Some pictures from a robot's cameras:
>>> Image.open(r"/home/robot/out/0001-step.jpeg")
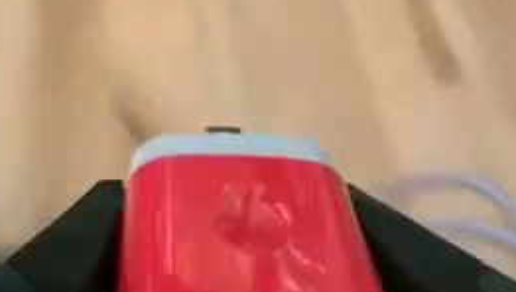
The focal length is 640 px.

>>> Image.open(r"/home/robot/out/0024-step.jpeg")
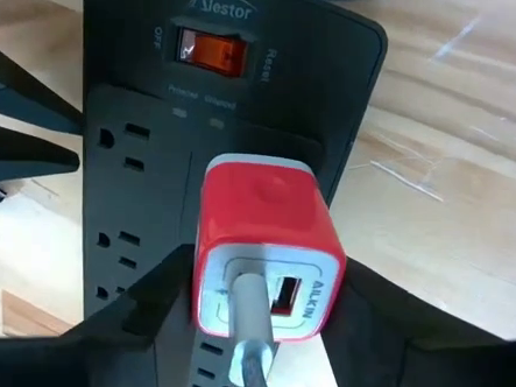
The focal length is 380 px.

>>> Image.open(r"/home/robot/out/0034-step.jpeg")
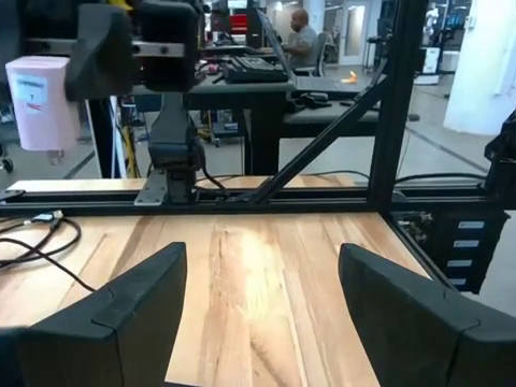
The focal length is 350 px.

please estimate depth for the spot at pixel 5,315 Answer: about 389 mm
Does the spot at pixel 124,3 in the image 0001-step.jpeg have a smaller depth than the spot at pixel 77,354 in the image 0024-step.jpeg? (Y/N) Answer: N
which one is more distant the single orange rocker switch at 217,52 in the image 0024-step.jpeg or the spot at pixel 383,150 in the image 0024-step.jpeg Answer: the spot at pixel 383,150 in the image 0024-step.jpeg
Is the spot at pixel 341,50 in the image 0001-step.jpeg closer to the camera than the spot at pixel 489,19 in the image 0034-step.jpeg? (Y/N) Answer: Y
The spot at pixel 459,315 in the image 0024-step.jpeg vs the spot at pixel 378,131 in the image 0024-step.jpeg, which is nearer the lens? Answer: the spot at pixel 378,131 in the image 0024-step.jpeg
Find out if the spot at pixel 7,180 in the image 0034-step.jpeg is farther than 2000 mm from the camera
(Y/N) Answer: Y
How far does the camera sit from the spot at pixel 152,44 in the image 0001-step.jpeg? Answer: about 361 mm
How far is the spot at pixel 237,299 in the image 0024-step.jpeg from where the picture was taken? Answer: about 75 mm
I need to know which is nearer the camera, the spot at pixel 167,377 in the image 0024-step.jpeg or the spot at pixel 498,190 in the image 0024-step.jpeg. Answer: the spot at pixel 167,377 in the image 0024-step.jpeg
